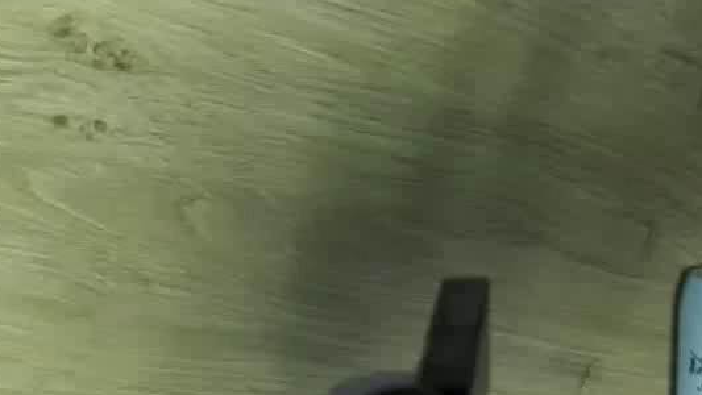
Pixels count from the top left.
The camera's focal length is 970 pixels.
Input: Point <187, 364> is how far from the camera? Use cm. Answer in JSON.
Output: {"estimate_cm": 36.9}
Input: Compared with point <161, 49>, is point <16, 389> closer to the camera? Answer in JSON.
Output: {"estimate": false}
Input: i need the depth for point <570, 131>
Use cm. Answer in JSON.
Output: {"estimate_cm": 32.0}
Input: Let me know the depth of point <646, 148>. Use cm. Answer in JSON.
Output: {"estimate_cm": 32.0}
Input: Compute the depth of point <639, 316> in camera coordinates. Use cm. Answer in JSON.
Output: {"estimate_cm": 34.8}
